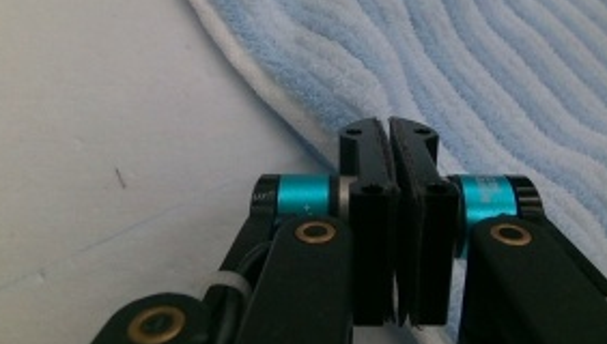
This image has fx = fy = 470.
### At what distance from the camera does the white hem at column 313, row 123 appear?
From where the picture was taken, the white hem at column 313, row 123 is about 0.113 metres away.

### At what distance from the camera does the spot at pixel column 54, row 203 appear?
From where the picture was taken, the spot at pixel column 54, row 203 is about 0.103 metres away.

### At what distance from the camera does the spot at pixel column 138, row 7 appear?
From where the picture was taken, the spot at pixel column 138, row 7 is about 0.135 metres away.

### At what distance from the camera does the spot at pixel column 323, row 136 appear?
From where the picture was taken, the spot at pixel column 323, row 136 is about 0.112 metres away.

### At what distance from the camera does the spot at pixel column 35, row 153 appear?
From where the picture was taken, the spot at pixel column 35, row 153 is about 0.107 metres away.

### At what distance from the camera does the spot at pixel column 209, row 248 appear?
From where the picture was taken, the spot at pixel column 209, row 248 is about 0.106 metres away.

